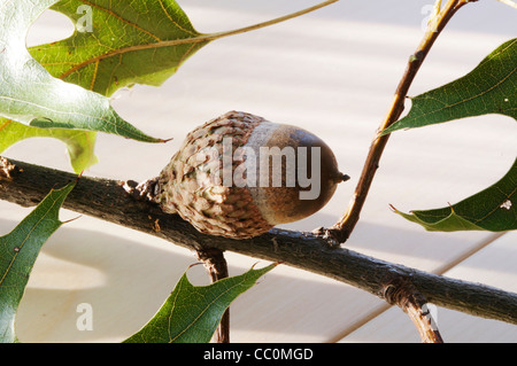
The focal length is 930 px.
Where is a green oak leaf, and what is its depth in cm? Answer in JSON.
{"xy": [195, 310], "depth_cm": 11.9}
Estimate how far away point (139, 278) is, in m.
0.17
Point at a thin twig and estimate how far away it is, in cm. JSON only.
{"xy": [215, 275], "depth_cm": 13.0}
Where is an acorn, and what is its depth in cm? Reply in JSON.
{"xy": [246, 176], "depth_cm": 12.2}
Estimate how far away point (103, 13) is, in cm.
13.6
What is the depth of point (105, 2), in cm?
13.5
